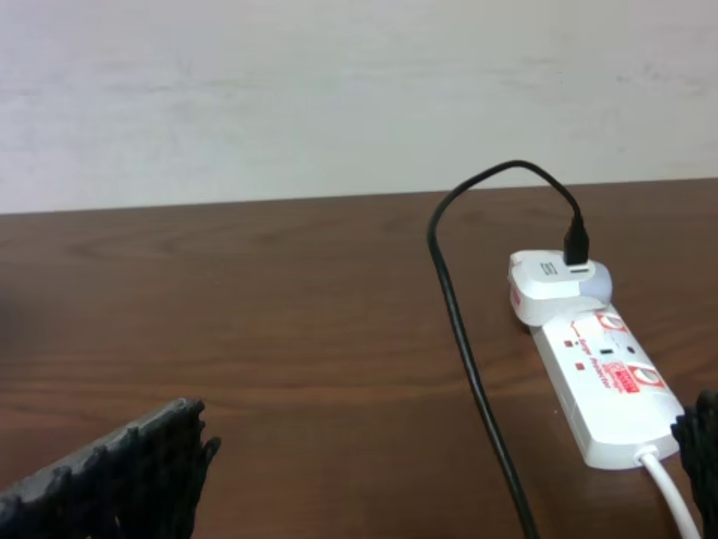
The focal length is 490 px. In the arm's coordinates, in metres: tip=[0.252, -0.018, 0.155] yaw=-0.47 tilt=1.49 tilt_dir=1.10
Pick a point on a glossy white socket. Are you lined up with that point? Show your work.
Glossy white socket: pixel (602, 373)
Going straight down, the gripper lands: below the picture
Gap right in the picture ≈ 0.100 m
Gap up in the picture ≈ 0.165 m
Picture right, in the arm's axes = (cos(yaw), sin(yaw)) = (cos(-0.47), sin(-0.47)) = (0.892, -0.453)
Picture up, in the arm's axes = (-sin(yaw), cos(yaw)) = (0.453, 0.892)
Move = gap right × picture right + gap up × picture up = 0.100 × (0.892, -0.453) + 0.165 × (0.453, 0.892) = (0.164, 0.102) m
New position = tip + move = (0.252, -0.018) + (0.164, 0.102) = (0.416, 0.084) m
Distance to move = √(0.164² + 0.102²) = 0.193 m
Lined up (within 0.02 m)? 0.193 ≥ 0.02, so no
